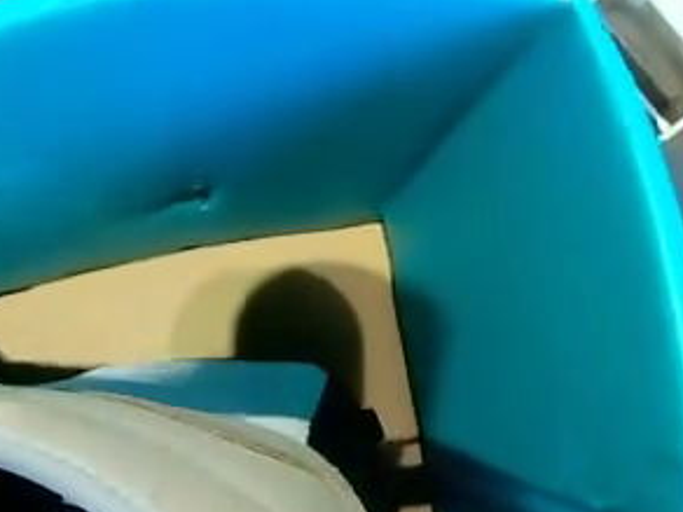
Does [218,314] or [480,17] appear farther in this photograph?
[218,314]

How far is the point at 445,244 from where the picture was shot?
141 millimetres

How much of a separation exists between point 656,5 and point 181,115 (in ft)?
3.852

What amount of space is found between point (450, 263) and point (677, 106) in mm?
1742

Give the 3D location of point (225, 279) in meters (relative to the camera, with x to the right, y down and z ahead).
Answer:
(-0.044, 0.008, 0.185)

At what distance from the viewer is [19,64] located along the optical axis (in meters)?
0.065

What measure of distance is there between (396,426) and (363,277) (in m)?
0.060

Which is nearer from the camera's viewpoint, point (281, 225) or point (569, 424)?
point (569, 424)

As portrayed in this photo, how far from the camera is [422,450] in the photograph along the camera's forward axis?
181 millimetres

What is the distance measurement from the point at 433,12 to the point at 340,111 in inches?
1.42

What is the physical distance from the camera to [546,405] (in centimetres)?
9.8

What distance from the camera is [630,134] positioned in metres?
0.068

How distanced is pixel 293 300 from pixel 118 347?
7.1 cm

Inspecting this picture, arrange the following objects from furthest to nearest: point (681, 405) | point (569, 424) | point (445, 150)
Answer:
1. point (445, 150)
2. point (569, 424)
3. point (681, 405)

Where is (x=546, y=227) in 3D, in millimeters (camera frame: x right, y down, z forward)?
(40, -7, 93)

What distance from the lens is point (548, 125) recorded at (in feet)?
0.284

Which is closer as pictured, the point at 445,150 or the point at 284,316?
the point at 445,150

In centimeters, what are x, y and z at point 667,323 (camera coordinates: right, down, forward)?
(4.9, 0.8, 6.3)

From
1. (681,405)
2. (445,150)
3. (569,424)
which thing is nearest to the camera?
(681,405)

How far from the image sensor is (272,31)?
7.8cm

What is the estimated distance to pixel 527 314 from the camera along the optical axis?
10.3cm

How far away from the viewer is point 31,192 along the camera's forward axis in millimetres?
106

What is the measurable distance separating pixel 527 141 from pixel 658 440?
0.207ft
